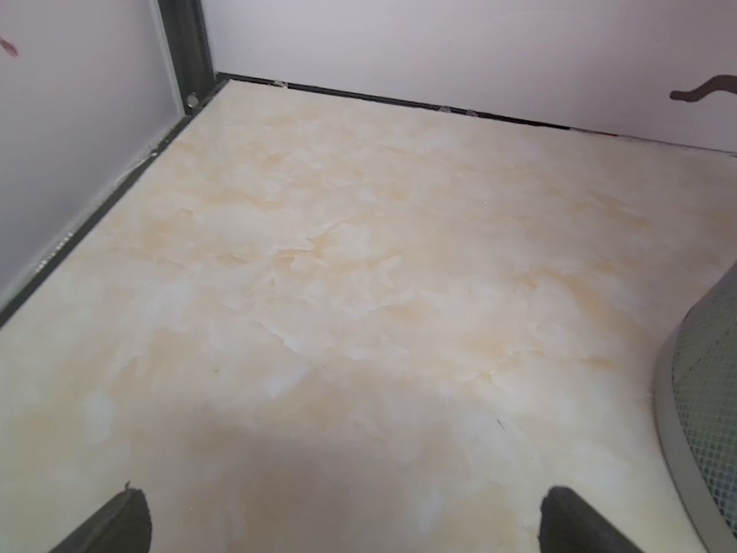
Between the spot at [603, 193] and the spot at [271, 412], the nearer to the camera turns out to be the spot at [271, 412].
The Euclidean distance from the spot at [435, 256] to the spot at [611, 192] measures 16.1 cm.
The distance from the camera to the spot at [435, 256] is 27.1 cm.
The distance from the camera to the spot at [290, 551] is 15.8 cm.
The estimated depth of the spot at [97, 168] from the camera is 33.7 cm.
